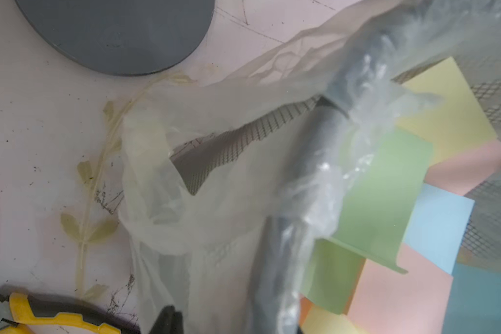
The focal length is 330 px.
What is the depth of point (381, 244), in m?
0.168
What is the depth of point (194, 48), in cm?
34.4
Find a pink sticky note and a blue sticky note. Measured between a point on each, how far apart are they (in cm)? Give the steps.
Pink sticky note: pixel (397, 308), depth ≈ 17.2 cm
Blue sticky note: pixel (439, 219), depth ≈ 19.2 cm
Difference across the image ≈ 5.3 cm
Depth difference = 19.2 − 17.2 = 2.0 cm
Distance = √(difference across the image² + depth difference²) = √(5.3² + 2.0²) = 5.7 cm
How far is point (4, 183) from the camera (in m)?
0.268
